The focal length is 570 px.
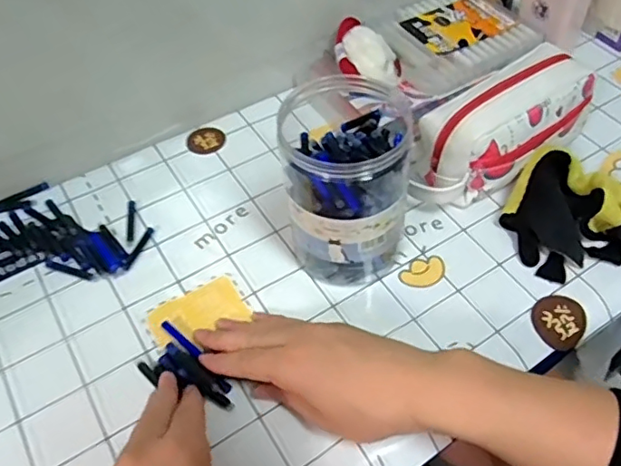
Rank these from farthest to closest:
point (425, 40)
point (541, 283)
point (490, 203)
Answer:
point (425, 40) → point (490, 203) → point (541, 283)

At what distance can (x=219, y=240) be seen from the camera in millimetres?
540

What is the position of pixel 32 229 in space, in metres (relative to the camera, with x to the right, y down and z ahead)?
(-0.255, -0.003, 0.561)

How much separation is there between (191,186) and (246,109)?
0.125 meters

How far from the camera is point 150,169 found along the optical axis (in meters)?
0.604

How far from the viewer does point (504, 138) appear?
49.2cm

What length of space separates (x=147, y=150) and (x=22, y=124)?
4.48 inches

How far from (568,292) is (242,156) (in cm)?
34.9

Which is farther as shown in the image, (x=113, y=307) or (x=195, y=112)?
(x=195, y=112)

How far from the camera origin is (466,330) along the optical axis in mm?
463

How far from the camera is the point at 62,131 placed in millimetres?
588

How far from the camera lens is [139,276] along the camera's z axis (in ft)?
1.708

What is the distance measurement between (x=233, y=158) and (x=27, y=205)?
19.8 centimetres

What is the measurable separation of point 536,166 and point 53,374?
44.7cm

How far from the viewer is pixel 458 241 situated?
1.707ft

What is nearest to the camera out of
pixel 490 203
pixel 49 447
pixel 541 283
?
pixel 49 447

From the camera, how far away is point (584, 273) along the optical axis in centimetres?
48.4

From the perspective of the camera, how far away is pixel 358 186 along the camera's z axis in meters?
0.424

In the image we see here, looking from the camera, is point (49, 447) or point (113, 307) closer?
point (49, 447)

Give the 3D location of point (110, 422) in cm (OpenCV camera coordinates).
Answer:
(-14.5, 13.9, 44.1)

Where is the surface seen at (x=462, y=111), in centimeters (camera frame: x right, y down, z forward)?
(13.9, -11.1, 50.5)

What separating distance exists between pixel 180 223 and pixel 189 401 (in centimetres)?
19.7

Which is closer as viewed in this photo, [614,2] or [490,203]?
[490,203]
